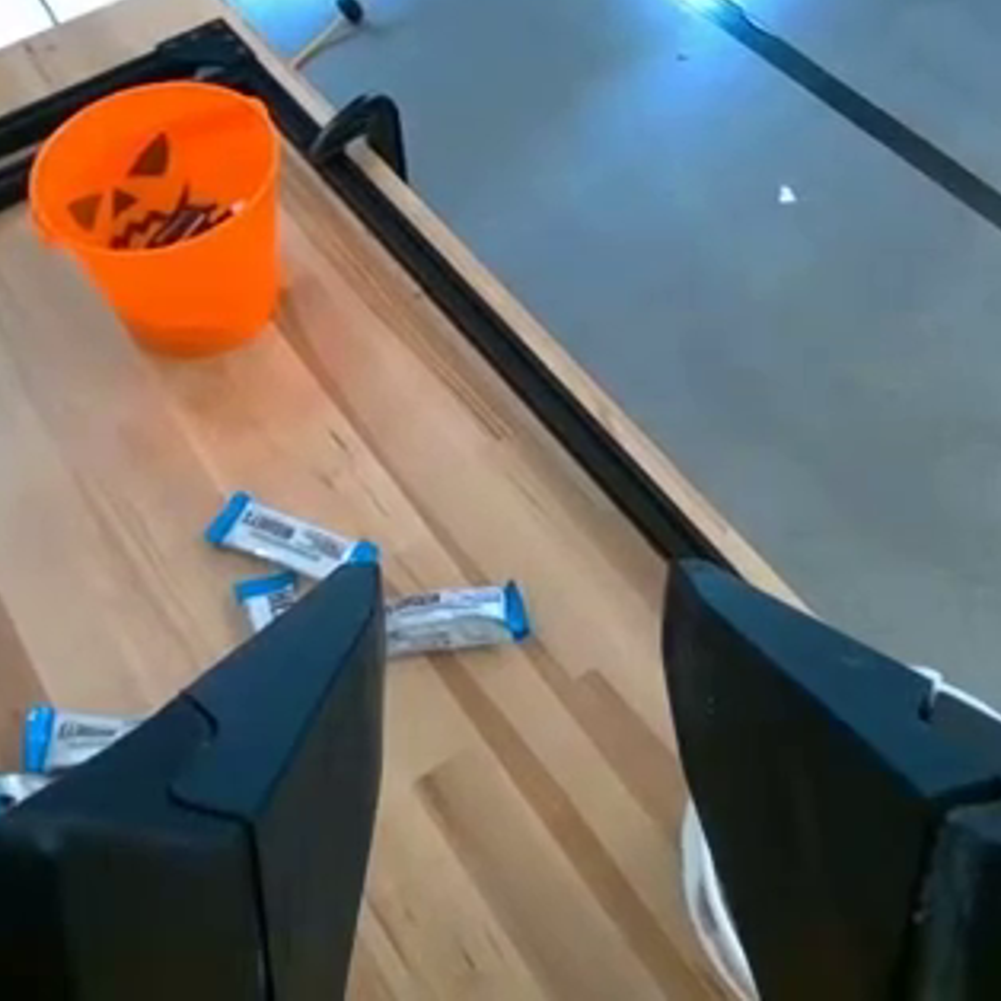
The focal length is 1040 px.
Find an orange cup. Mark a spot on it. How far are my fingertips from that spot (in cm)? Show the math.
Where the fingertips would meet: pixel (542, 602), depth ≈ 10.9 cm
Orange cup: pixel (154, 170), depth ≈ 68.4 cm
Ahead = object depth - fingertip depth = 68.4 - 10.9 = 57.5 cm
Right of the fingertips ≈ -20.1 cm
Down from the fingertips ≈ -18.8 cm
Straight-line distance = sqrt(ahead^2 + right^2 + down^2) = sqrt(57.5^2 + (-20.1)^2 + (-18.8)^2) = 63.7 cm
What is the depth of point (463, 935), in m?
0.48
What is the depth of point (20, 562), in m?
0.59
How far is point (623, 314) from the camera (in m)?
1.80
